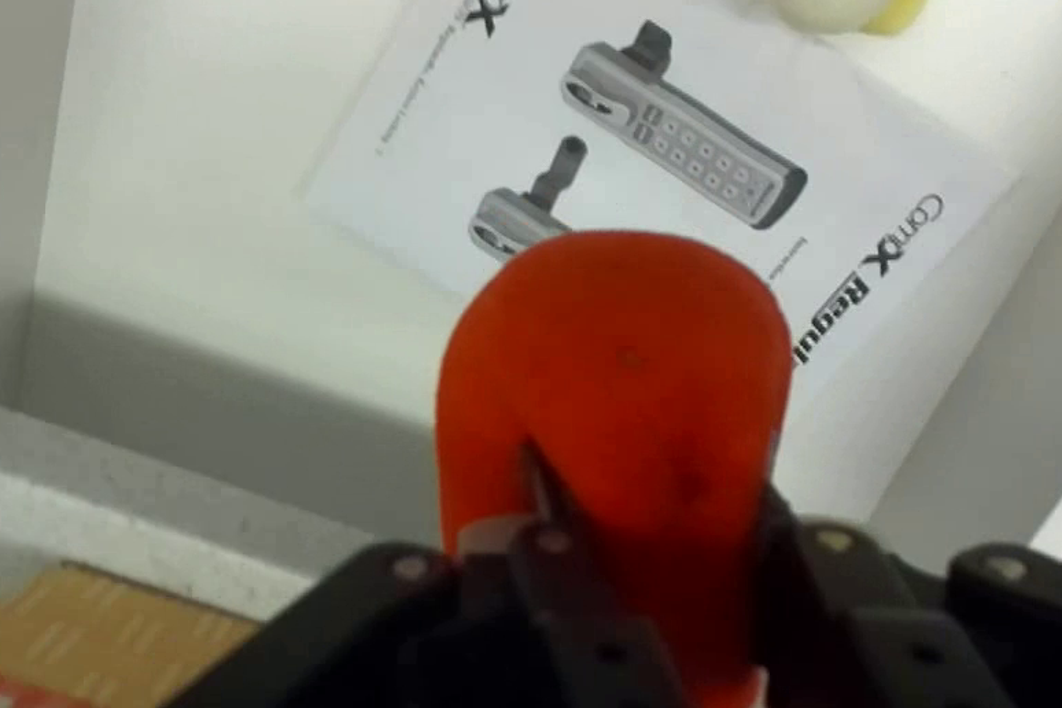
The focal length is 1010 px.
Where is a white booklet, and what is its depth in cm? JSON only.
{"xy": [596, 95], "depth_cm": 36.5}
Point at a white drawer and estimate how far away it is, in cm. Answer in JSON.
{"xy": [139, 19], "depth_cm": 38.0}
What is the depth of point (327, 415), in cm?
44.2
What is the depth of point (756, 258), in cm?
38.3
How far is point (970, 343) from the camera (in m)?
0.390
